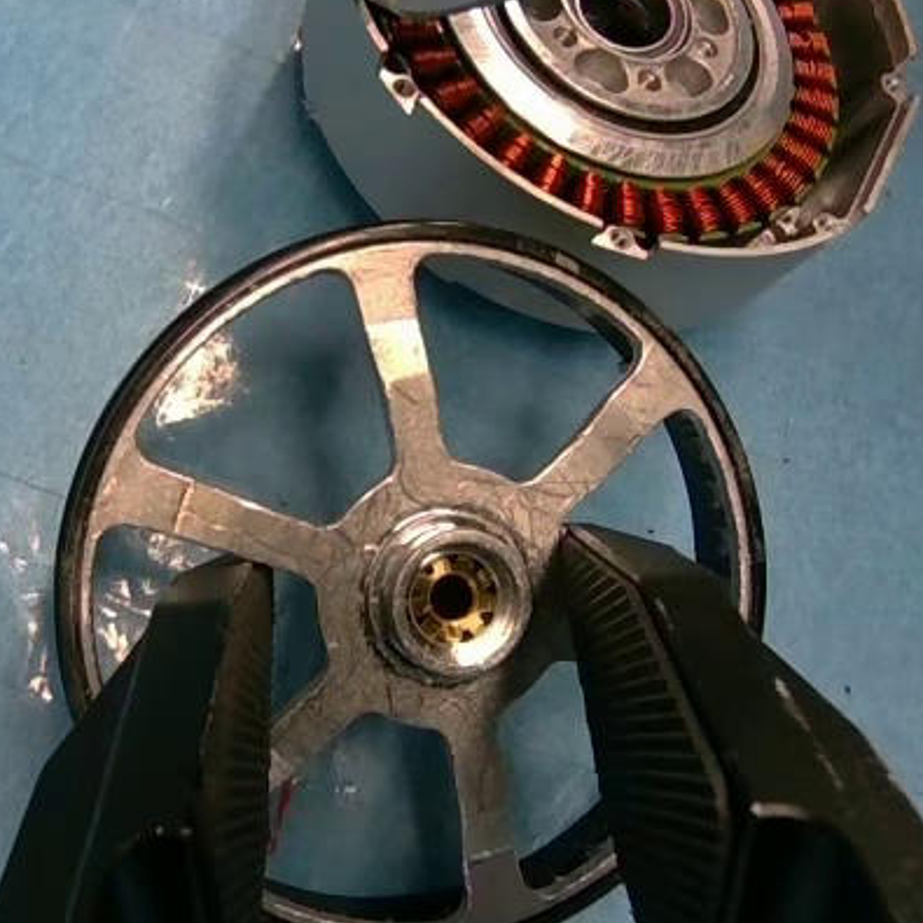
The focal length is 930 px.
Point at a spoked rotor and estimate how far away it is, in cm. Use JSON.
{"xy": [412, 575], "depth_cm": 10.1}
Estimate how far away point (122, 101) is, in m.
0.149
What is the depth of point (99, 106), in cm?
14.8
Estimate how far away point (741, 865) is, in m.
0.064
